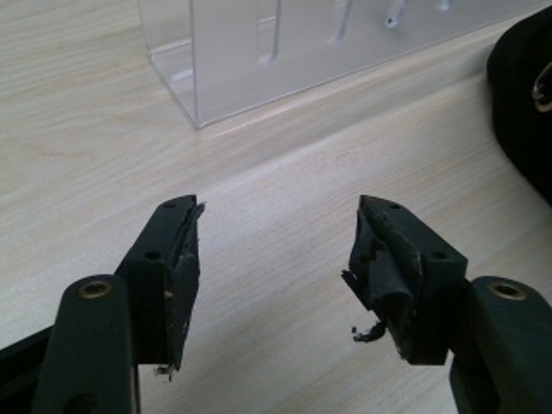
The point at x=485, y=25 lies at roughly 27 centimetres from the camera.
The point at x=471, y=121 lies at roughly 22 centimetres from the camera.
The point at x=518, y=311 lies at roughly 7 centimetres from the camera.
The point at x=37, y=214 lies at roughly 15 centimetres from the camera.
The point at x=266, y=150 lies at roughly 19 centimetres from the camera.
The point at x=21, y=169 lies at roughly 16 centimetres from the camera.
